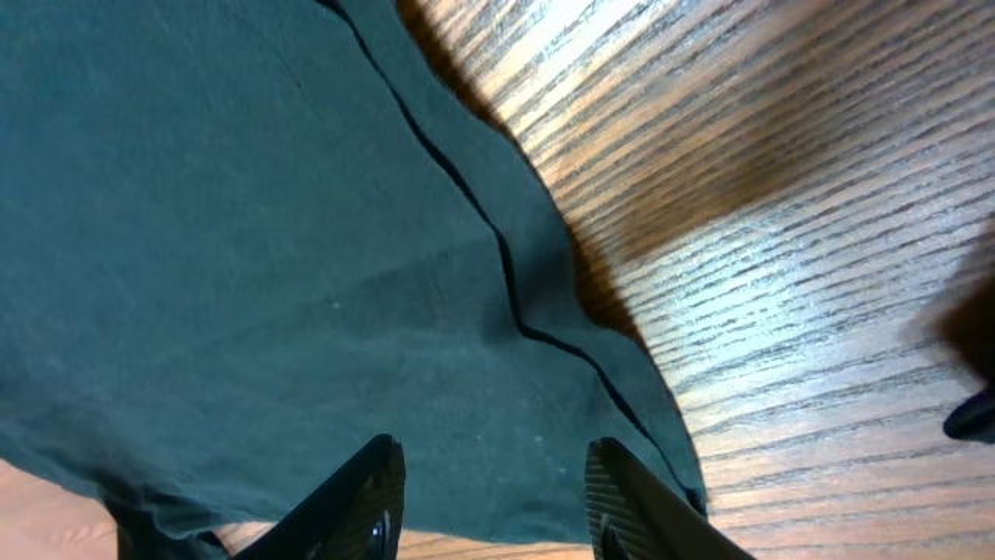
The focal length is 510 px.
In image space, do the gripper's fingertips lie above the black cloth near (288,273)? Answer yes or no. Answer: no
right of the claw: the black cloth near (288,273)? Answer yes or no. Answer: no
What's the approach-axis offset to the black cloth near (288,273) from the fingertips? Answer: 2.9 in
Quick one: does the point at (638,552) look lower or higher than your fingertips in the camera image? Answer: lower
